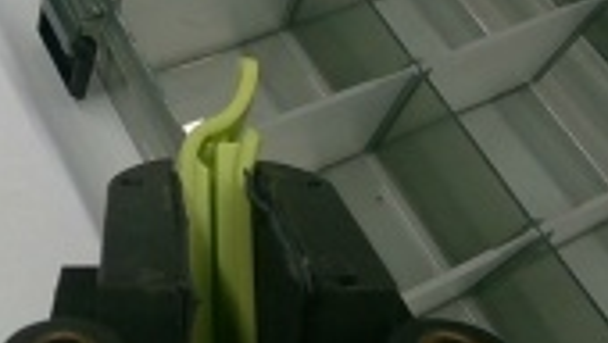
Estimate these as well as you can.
Operator: Could you estimate how far the surface at [5, 1] is from the camera? (in cm) Answer in a sentence.
Robot: From where the picture was taken, the surface at [5, 1] is about 22.8 cm away.
Operator: Could you estimate how far the thin yellow-green strip seen at [219, 291] is from the camera? (in cm) Answer in a sentence.
Robot: The thin yellow-green strip seen at [219, 291] is at a depth of 8.7 cm.
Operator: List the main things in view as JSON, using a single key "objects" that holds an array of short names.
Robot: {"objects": ["black gripper jaws", "yellow-green strips", "clear compartment box", "dark latch", "white surface"]}
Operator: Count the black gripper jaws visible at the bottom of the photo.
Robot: There are two black gripper jaws.
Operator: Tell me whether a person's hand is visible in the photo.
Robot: No, there is no person's hand in view.
Operator: Am I right that the surface at [155, 205] is closer to the camera than the surface at [370, 91], or not? Write 1 for yes and 0 for no.
Robot: 1
